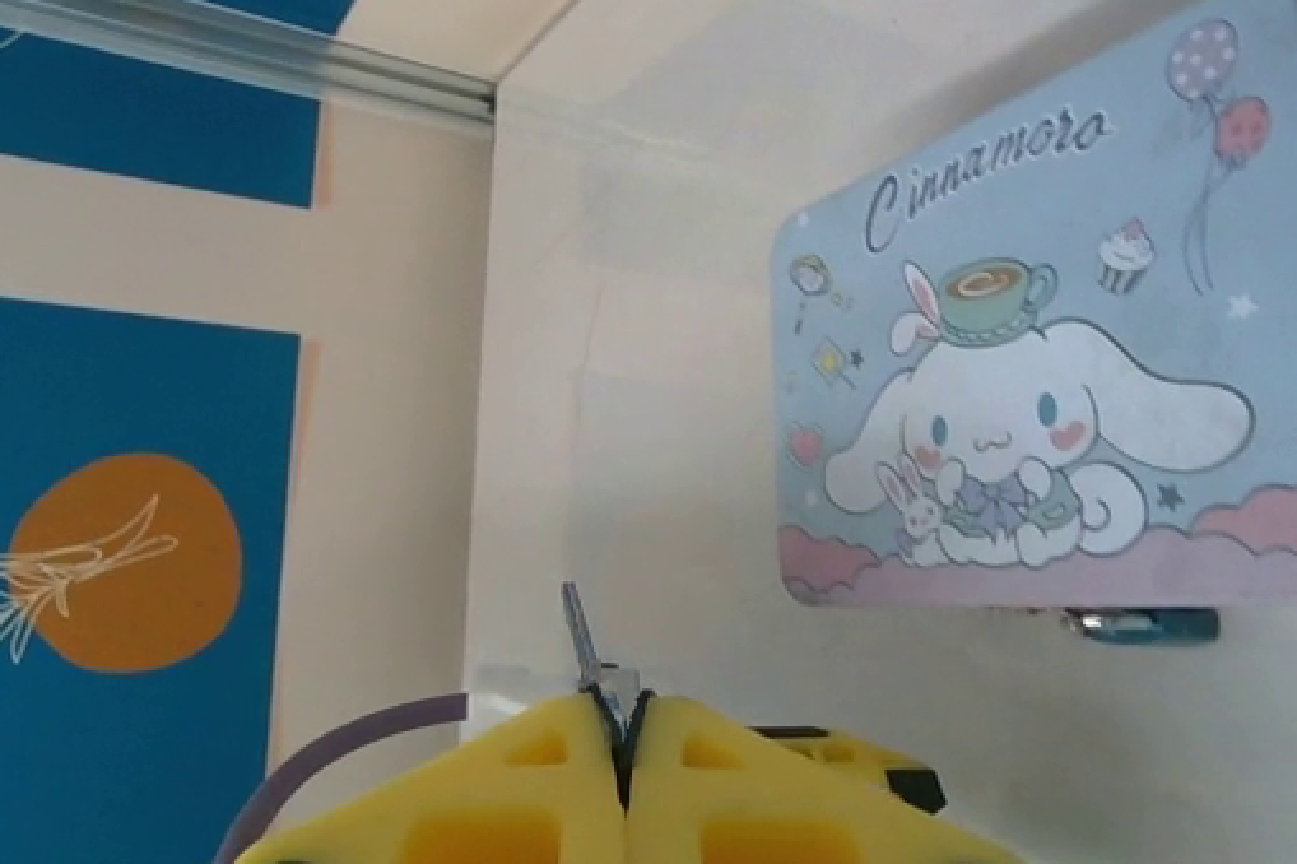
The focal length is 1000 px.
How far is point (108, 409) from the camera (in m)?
0.749
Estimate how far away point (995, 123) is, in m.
0.262
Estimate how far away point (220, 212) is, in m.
0.809
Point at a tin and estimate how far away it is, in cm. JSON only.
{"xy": [1081, 294], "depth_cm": 23.4}
